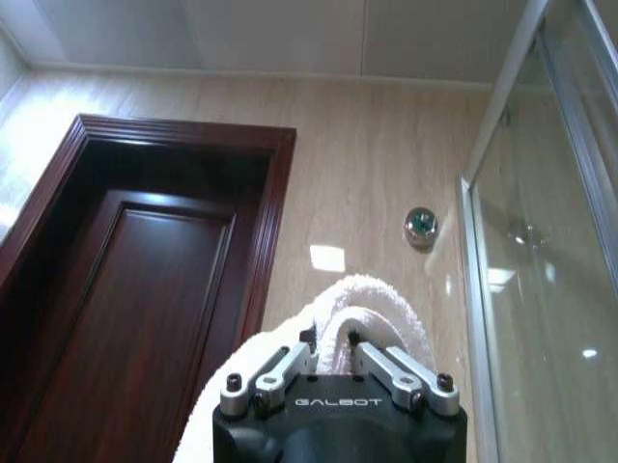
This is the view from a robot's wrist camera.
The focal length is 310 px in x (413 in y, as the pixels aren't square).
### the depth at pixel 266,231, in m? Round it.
0.90 meters

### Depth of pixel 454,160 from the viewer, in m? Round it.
0.98 meters

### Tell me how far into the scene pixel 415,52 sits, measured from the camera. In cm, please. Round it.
105 centimeters

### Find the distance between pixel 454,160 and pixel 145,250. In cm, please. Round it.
102 centimeters

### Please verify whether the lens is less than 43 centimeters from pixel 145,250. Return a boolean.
false

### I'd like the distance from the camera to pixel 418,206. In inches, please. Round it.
34 inches

